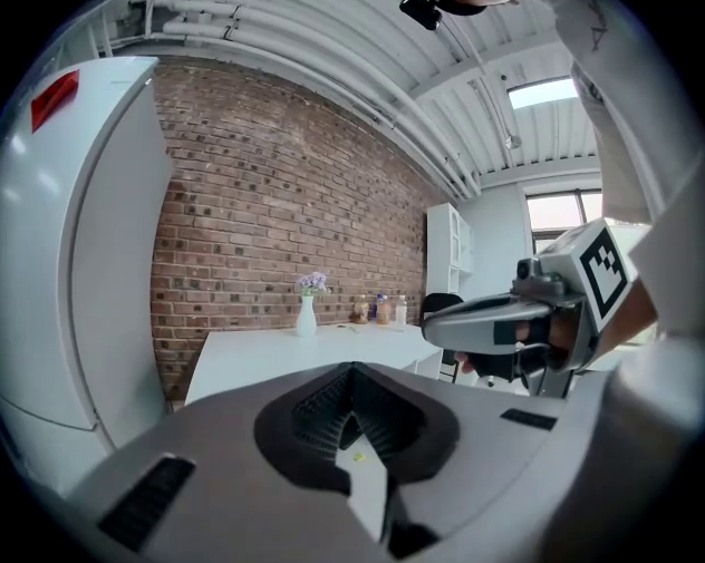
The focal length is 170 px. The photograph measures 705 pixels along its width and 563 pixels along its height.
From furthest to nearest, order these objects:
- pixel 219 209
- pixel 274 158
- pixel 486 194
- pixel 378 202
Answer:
pixel 486 194 > pixel 378 202 > pixel 274 158 > pixel 219 209

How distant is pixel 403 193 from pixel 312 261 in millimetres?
1197

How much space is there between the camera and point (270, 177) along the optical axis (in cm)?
80.9

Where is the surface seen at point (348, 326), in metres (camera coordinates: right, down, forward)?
(-0.026, 0.293, 1.080)

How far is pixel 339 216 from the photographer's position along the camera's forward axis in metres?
1.100

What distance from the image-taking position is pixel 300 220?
36.88 inches

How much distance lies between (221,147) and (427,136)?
1887mm

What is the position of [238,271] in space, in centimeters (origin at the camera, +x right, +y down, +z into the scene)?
(-56.9, -5.1, 74.5)

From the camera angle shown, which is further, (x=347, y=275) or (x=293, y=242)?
(x=347, y=275)

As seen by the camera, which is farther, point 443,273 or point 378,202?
point 443,273

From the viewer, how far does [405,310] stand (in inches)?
38.67

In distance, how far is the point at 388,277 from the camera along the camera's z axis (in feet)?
4.644

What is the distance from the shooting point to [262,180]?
0.785m

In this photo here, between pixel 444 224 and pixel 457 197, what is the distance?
145.8 cm

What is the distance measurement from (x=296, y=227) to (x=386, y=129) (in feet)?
4.652

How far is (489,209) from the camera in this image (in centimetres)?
209.3

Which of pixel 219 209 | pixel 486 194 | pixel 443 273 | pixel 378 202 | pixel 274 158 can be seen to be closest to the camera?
pixel 219 209

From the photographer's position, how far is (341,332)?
92.9 cm

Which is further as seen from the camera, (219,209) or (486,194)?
(486,194)

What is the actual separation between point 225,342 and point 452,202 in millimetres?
3234

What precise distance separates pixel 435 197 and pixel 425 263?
99.2cm

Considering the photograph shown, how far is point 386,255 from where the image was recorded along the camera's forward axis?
4.565 feet

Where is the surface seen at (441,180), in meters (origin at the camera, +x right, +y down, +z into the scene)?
(1.269, -1.460, 2.043)
